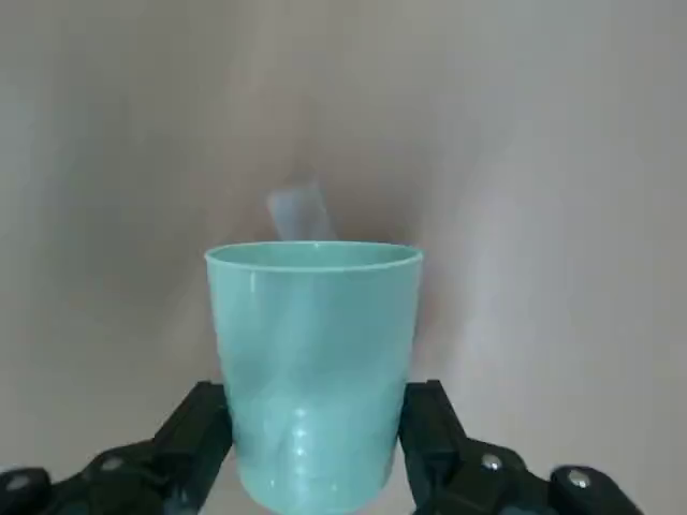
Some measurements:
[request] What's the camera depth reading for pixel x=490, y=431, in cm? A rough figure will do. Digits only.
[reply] 23
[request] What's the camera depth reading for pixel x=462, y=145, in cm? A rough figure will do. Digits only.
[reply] 22
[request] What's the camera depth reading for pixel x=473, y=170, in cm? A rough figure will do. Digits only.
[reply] 22
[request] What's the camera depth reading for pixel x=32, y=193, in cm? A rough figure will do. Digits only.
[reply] 25
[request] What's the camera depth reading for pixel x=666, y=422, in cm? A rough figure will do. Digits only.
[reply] 22
